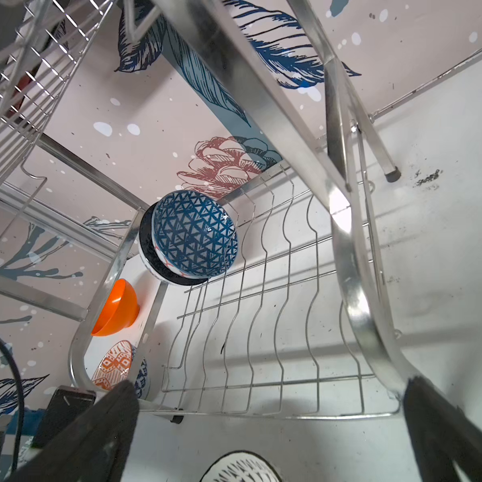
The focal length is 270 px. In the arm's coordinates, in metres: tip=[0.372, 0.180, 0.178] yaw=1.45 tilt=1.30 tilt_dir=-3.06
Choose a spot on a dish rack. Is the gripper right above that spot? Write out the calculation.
Dish rack: pixel (319, 362)
Where the gripper would land: (408, 452)
Gap right in the picture ≈ -0.060 m
Gap up in the picture ≈ 0.073 m
Picture right, in the arm's axes = (cos(yaw), sin(yaw)) = (cos(1.45), sin(1.45)) = (0.121, 0.993)
Picture up, in the arm's axes = (-sin(yaw), cos(yaw)) = (-0.993, 0.121)
Move = gap right × picture right + gap up × picture up = -0.060 × (0.121, 0.993) + 0.073 × (-0.993, 0.121) = (-0.080, -0.051) m
New position = tip + move = (0.372, 0.180) + (-0.080, -0.051) = (0.292, 0.129) m
Distance to move = √((-0.080)² + (-0.051)²) = 0.095 m
Lined up (within 0.02 m)? 0.095 ≥ 0.02, so no
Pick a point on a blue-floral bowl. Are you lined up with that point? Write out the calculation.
Blue-floral bowl: pixel (193, 226)
Where the gripper would land: (408, 452)
Gap right in the picture ≈ -0.190 m
Gap up in the picture ≈ 0.257 m
Picture right, in the arm's axes = (cos(yaw), sin(yaw)) = (cos(1.45), sin(1.45)) = (0.121, 0.993)
Picture up, in the arm's axes = (-sin(yaw), cos(yaw)) = (-0.993, 0.121)
Move = gap right × picture right + gap up × picture up = -0.190 × (0.121, 0.993) + 0.257 × (-0.993, 0.121) = (-0.278, -0.158) m
New position = tip + move = (0.372, 0.180) + (-0.278, -0.158) = (0.094, 0.022) m
Distance to move = √((-0.278)² + (-0.158)²) = 0.320 m
Lined up (within 0.02 m)? 0.320 ≥ 0.02, so no
